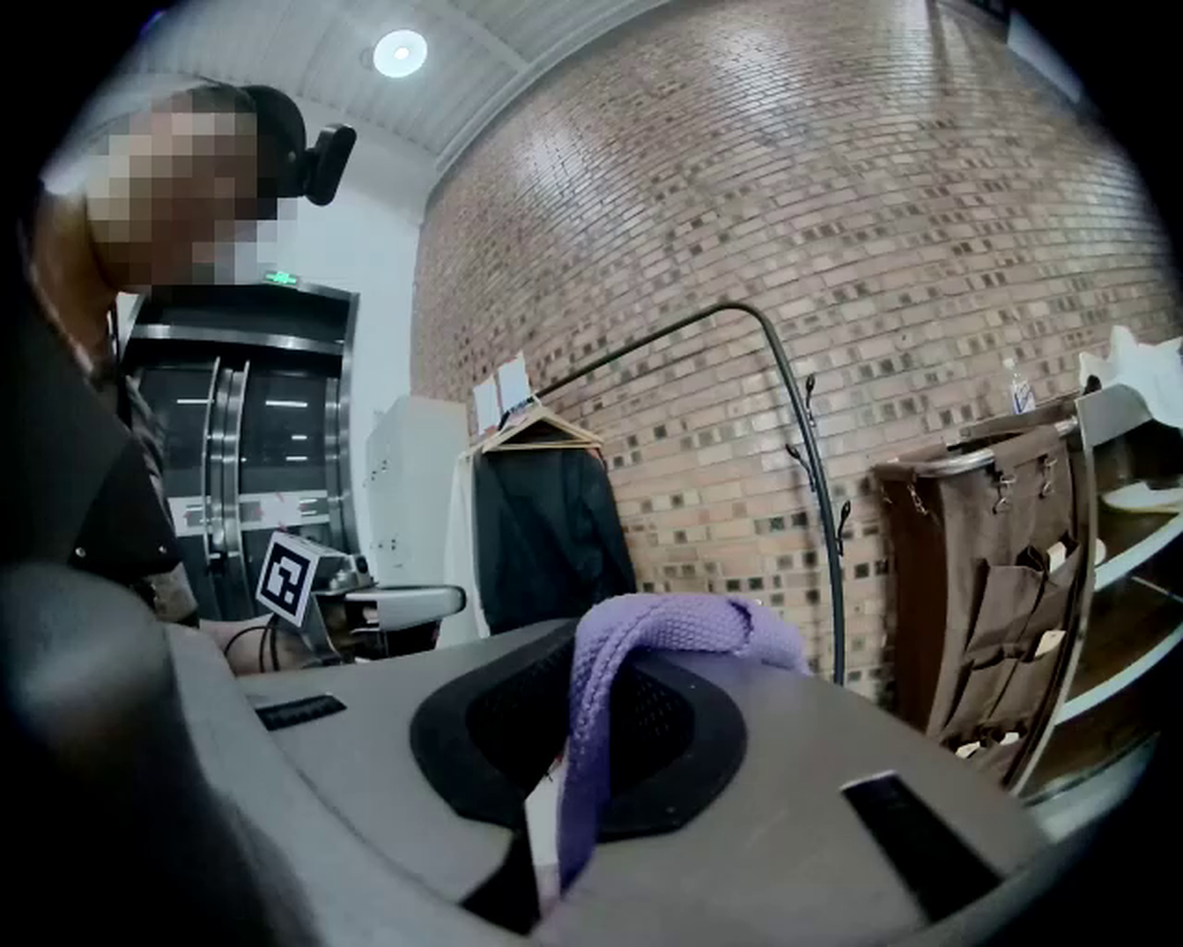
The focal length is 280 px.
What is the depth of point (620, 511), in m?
1.063
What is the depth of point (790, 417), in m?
0.723
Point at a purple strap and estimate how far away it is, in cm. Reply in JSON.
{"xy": [662, 622], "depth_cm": 8.6}
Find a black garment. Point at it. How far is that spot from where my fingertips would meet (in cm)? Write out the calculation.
Where the fingertips would meet: at (574, 604), depth ~ 10.7 cm
Black garment: at (551, 553), depth ~ 86.9 cm
Ahead = object depth - fingertip depth = 86.9 - 10.7 = 76.2 cm
Right of the fingertips ~ -12.2 cm
Down from the fingertips ~ 20.4 cm
Distance = sqrt(ahead**2 + right**2 + down**2) = sqrt(76.2**2 + (-12.2)**2 + 20.4**2) = 79.8 cm
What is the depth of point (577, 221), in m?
1.139
